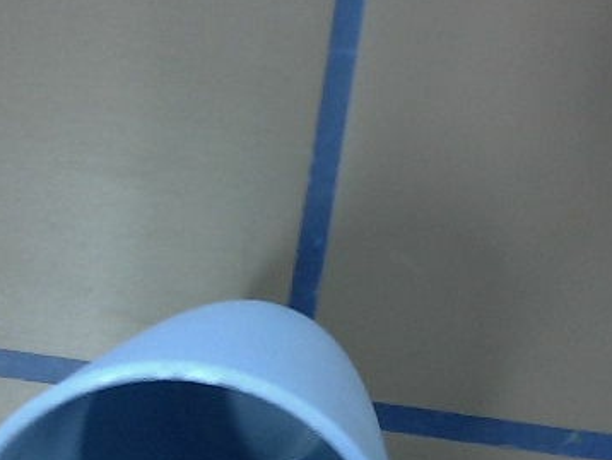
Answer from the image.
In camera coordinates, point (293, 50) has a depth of 282 mm.
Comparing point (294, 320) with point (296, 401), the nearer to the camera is point (296, 401).
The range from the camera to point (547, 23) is 280 mm.
